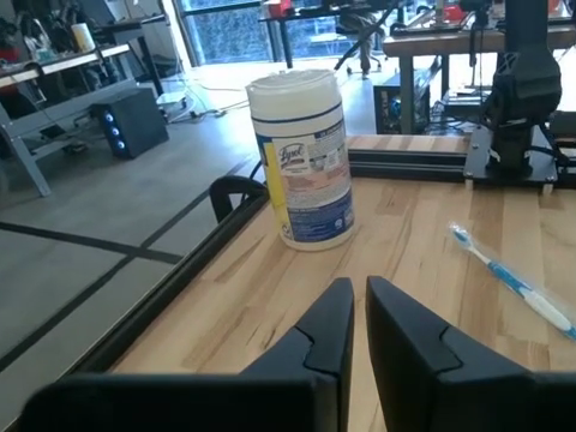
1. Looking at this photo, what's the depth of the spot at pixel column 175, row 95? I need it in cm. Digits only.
443.3
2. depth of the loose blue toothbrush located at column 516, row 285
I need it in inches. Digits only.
15.0
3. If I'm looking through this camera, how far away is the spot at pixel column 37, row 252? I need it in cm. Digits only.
245.1
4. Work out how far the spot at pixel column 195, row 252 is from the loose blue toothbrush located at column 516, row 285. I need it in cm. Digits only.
39.2
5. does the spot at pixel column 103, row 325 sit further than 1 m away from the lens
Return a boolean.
True
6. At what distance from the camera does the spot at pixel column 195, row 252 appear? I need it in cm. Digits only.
53.4
